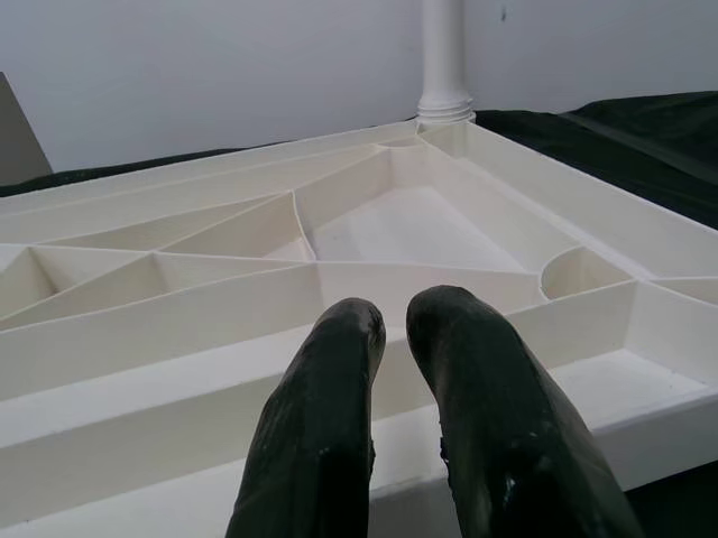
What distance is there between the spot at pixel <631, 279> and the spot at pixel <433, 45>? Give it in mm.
about 362 mm
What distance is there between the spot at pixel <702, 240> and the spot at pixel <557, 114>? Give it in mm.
about 380 mm
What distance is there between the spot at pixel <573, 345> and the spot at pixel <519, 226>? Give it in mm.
about 87 mm
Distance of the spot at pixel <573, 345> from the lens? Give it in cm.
about 15.7 cm
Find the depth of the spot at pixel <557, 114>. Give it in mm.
about 506 mm
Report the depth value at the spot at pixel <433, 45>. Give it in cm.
about 45.2 cm
